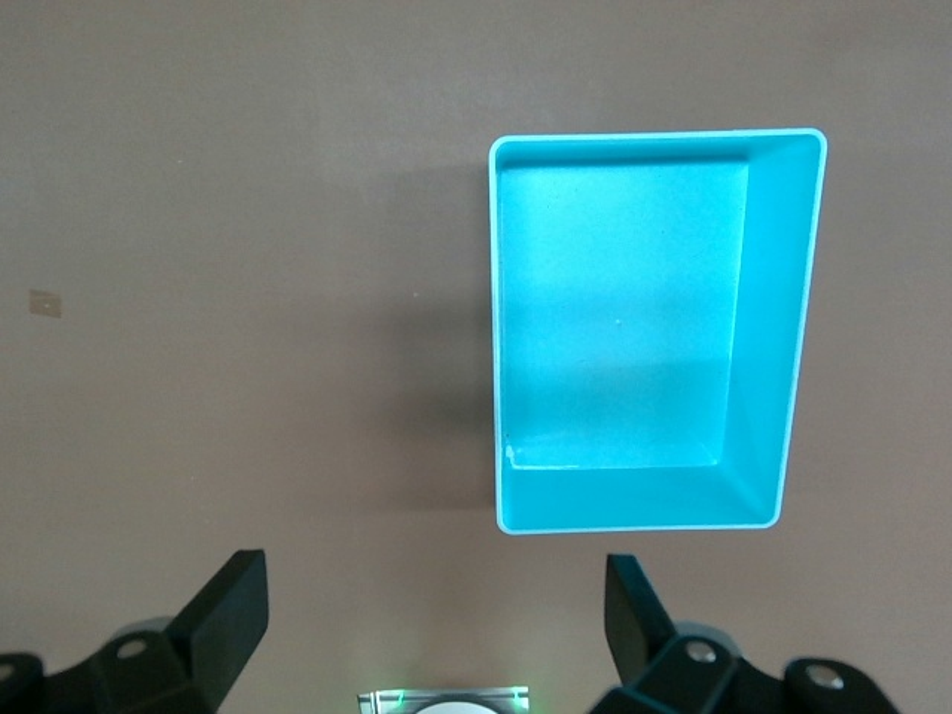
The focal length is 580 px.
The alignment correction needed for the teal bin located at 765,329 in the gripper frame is 25.7 cm to the right and 4.7 cm up.
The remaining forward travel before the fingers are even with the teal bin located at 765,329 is 32.9 cm.
